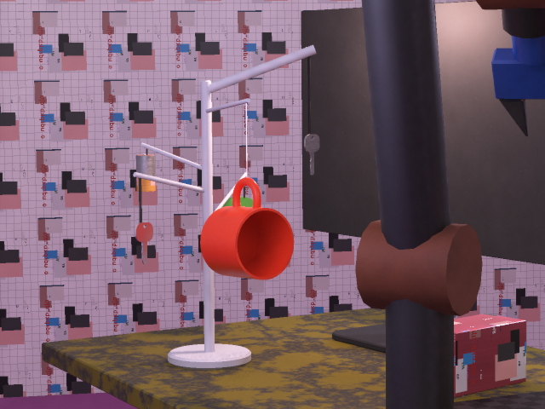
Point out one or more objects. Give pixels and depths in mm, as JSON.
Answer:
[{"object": "key", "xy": [312, 147], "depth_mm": 1944}, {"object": "mug", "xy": [254, 239], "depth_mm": 1840}]

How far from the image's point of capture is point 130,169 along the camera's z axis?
506.5 cm

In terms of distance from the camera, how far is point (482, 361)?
177.3 centimetres

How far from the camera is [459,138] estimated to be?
1982mm

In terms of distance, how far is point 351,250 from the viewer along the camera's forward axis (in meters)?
5.239

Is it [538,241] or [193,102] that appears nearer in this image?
[538,241]

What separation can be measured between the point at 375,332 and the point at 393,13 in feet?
2.759

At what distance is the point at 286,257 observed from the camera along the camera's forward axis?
1787 mm

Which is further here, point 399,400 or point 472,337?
point 472,337

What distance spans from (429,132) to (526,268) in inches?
160.05

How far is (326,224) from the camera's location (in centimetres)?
224.4

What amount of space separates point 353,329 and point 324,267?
10.112ft

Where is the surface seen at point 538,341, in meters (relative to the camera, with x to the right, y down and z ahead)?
(0.989, 0.508, 5.405)

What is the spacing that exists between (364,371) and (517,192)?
0.308m

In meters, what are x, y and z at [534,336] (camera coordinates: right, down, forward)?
(0.972, 0.488, 5.400)

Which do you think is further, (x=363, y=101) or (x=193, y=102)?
(x=193, y=102)

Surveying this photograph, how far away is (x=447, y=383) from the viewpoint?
144.4 centimetres

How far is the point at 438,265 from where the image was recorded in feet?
4.589
